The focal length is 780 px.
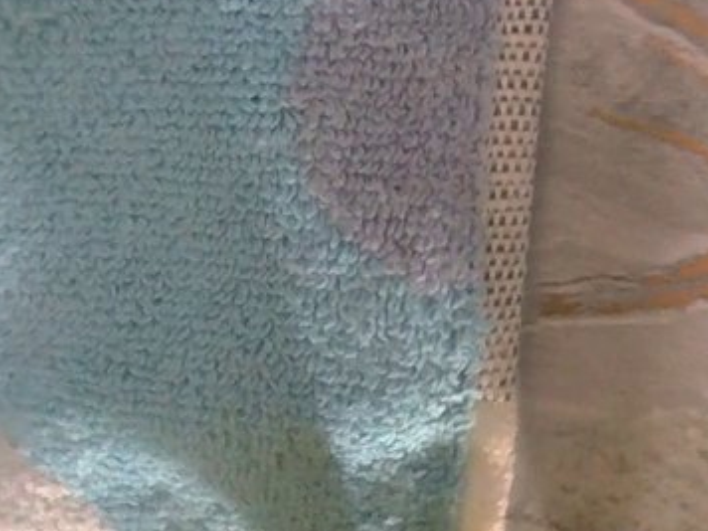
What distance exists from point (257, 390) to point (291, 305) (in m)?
0.011

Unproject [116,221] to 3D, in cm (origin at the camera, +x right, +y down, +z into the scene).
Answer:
(-2.8, -0.5, 9.6)

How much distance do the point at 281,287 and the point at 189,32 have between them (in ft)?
0.099

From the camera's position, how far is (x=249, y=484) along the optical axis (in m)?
0.095

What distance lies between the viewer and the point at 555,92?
84 millimetres

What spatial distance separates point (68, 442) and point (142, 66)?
0.047 meters

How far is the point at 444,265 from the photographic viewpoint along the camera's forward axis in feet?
0.286

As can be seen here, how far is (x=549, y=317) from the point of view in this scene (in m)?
0.087

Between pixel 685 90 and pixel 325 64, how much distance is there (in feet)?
0.130

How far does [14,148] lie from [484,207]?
0.183 ft

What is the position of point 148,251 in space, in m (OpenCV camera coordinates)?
(-0.024, -0.002, 0.096)

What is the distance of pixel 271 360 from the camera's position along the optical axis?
93 mm

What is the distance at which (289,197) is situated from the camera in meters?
0.090

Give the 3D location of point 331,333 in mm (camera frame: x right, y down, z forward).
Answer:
(-2, 8, 91)

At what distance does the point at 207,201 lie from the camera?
0.306 feet

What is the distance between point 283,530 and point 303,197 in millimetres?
40

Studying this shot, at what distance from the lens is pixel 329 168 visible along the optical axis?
0.291 feet

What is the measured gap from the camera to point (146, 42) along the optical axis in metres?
0.092
